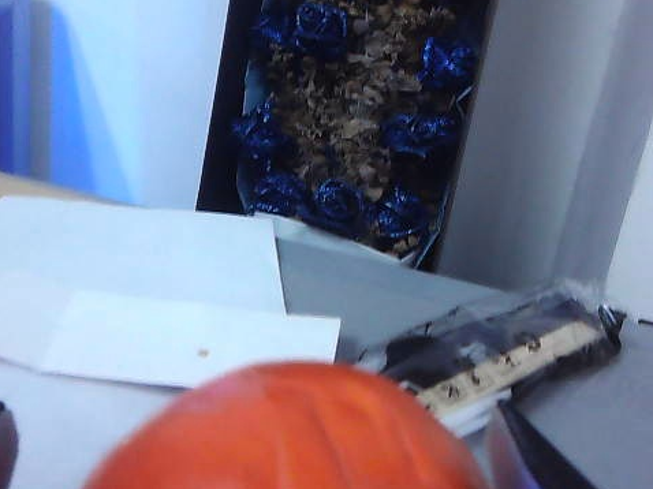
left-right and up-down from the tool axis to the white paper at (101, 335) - Left: 69 millimeters and down: 89 millimeters.
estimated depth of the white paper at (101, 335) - 227 millimeters.
